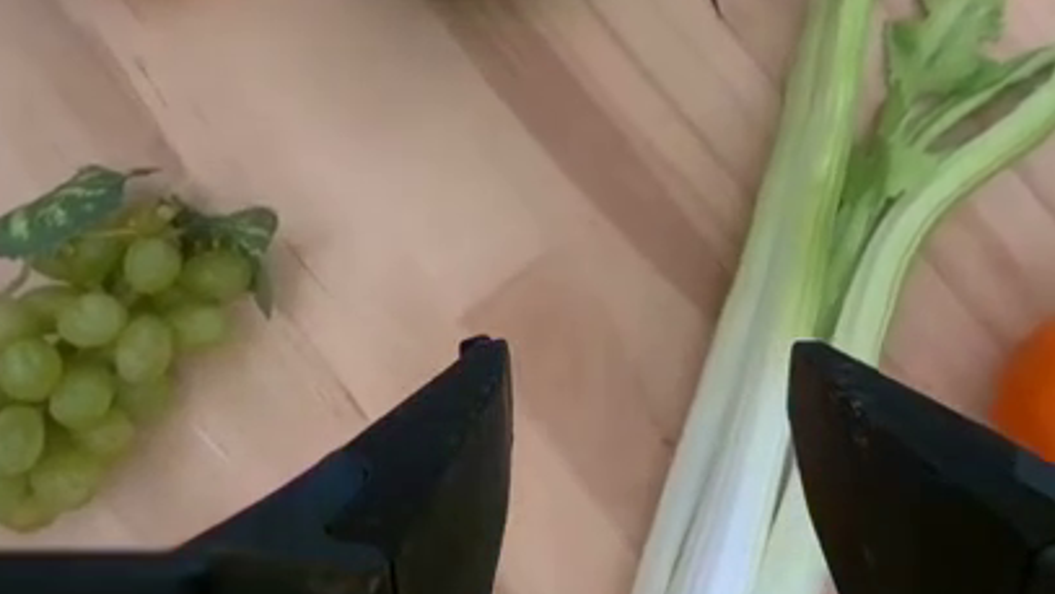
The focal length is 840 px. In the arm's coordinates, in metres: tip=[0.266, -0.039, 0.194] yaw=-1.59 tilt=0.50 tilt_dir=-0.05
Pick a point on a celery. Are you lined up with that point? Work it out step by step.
Celery: pixel (848, 250)
Spot straight below the gripper: (598, 360)
Error right in the picture ≈ 0.085 m
Error up in the picture ≈ 0.039 m
Picture right, in the arm's axes = (cos(yaw), sin(yaw)) = (cos(-1.59), sin(-1.59)) = (-0.019, -1.000)
Picture up, in the arm's axes = (-sin(yaw), cos(yaw)) = (1.000, -0.019)
Move = error right * picture right + error up * picture up = 0.085 * (-0.019, -1.000) + 0.039 * (1.000, -0.019) = (0.037, -0.086) m
Target = tip + move = (0.266, -0.039) + (0.037, -0.086) = (0.303, -0.125) m
Length of the move = sqrt(0.037^2 + (-0.086)^2) = 0.094 m
Lined up (within 0.02 m)? 0.094 >= 0.02, so no
